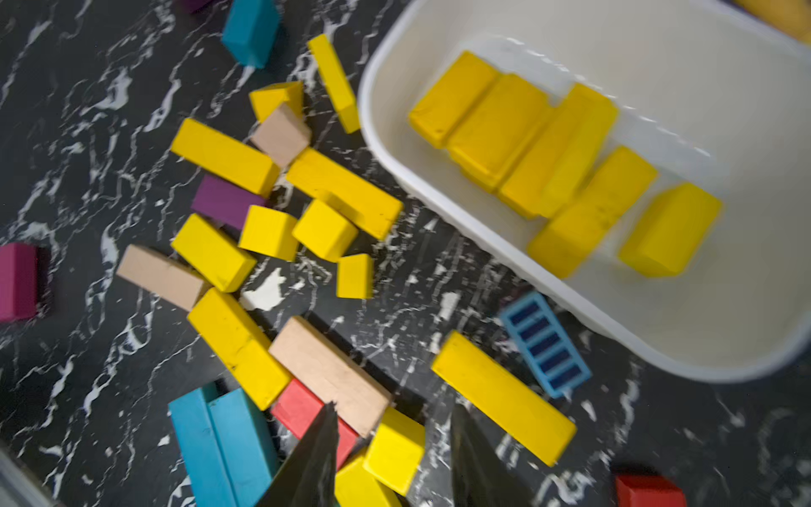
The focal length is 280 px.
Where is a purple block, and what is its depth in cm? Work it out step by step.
Location: (224, 201)
Edge pixels: (220, 221), (236, 186)
Size in pixels = √((236 - 220)² + (221 - 186)²) = 38 px
Real size ≈ 2.9 cm
Depth = focal length × real size / size in pixels = 280 × 2.9 / 38 = 21.4 cm
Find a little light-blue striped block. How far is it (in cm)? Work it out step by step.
Location: (536, 331)
Edge pixels: (524, 357), (565, 331)
Size in pixels = √((565 - 524)² + (357 - 331)²) = 49 px
Real size ≈ 3.1 cm
Depth = focal length × real size / size in pixels = 280 × 3.1 / 49 = 17.7 cm
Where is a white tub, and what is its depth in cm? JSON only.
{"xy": [711, 90], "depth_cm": 17.0}
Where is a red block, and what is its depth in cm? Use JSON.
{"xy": [640, 490], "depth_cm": 16.8}
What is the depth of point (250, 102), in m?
0.248
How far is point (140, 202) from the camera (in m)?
0.249
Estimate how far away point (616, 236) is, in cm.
19.7
